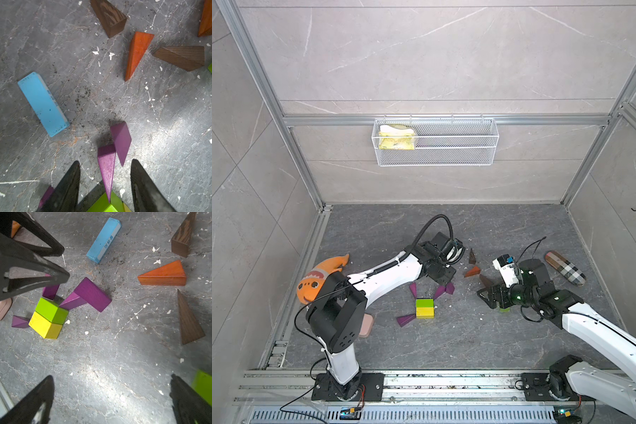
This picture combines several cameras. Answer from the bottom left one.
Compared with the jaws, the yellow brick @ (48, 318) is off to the left.
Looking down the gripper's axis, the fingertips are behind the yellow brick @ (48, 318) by 15.0 centimeters.
